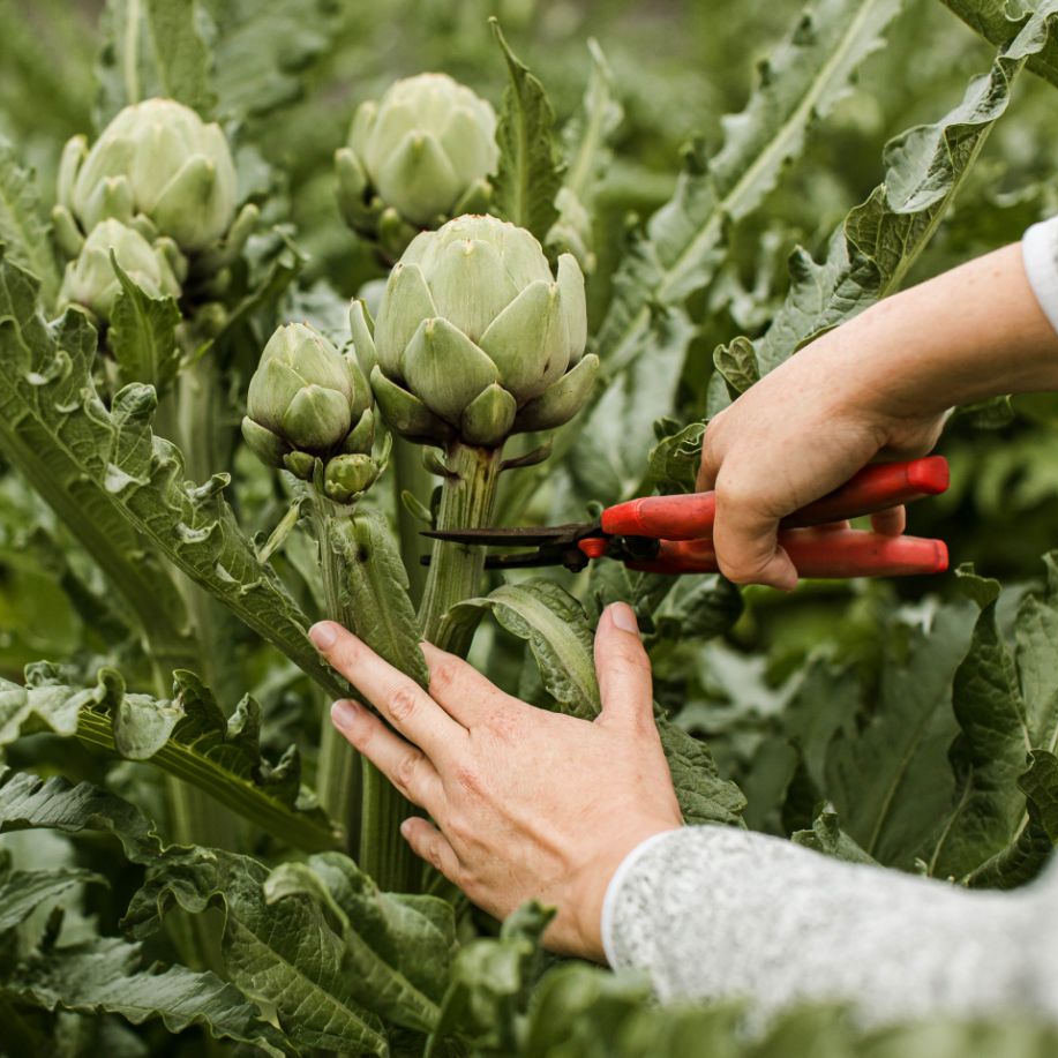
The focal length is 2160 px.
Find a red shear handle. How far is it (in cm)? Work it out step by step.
Pixel: (819, 512)
Edges: (600, 525), (948, 481)
Size in pixels = sqrt((948 - 600)^2 + (525 - 481)^2) = 351 px
True size ≈ 13.3 cm
Depth = focal length * true size / size in pixels = 2160 * 13.3 / 351 = 81.8 cm
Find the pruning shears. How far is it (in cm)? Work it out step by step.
Pixel: (695, 527)
Edges: (434, 537), (943, 541)
Size in pixels = sqrt((943 - 434)^2 + (541 - 537)^2) = 509 px
True size ≈ 19.8 cm
Depth = focal length * true size / size in pixels = 2160 * 19.8 / 509 = 84.0 cm
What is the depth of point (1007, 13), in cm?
85.0
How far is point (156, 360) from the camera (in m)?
0.880
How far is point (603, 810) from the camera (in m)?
0.744
